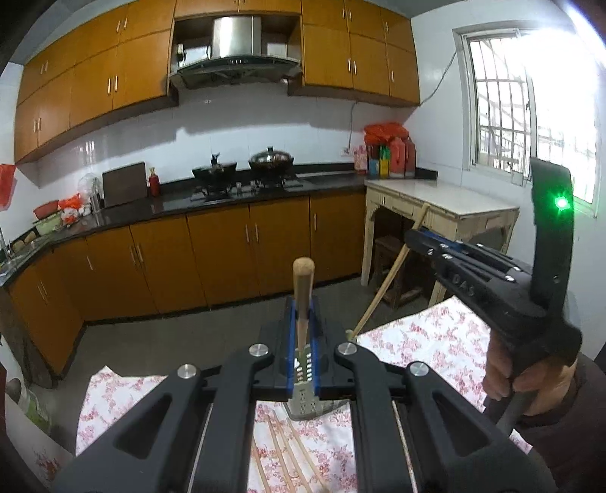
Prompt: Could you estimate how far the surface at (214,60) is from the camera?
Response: roughly 0.98m

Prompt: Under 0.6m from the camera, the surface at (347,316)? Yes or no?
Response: no

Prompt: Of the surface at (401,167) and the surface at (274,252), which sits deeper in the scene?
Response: the surface at (401,167)

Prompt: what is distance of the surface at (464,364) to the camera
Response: roughly 0.39m

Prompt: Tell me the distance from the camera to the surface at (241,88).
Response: roughly 1.48m

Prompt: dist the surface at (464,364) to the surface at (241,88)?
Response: roughly 2.06m

